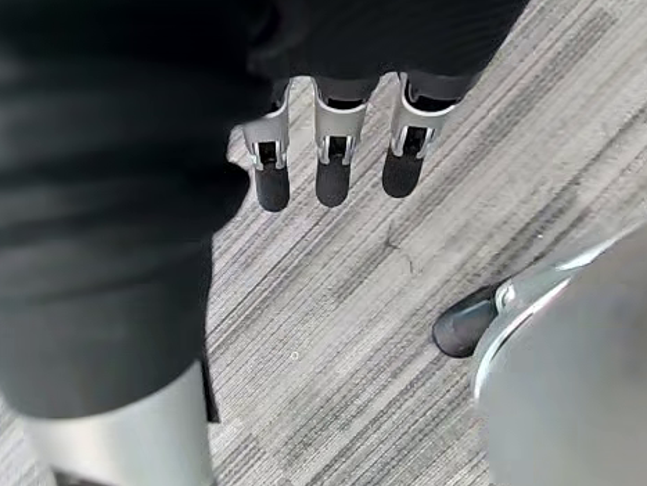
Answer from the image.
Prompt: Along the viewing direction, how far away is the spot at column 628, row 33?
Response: 55.8 centimetres

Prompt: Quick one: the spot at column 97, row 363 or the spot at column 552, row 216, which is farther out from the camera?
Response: The spot at column 552, row 216

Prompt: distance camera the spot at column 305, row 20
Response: 6.7 centimetres

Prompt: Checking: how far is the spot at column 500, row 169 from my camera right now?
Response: 57.2 centimetres

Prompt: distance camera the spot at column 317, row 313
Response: 59.8 centimetres

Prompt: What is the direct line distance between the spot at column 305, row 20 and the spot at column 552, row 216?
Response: 57.4 centimetres

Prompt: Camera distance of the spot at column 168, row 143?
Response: 5.0 centimetres

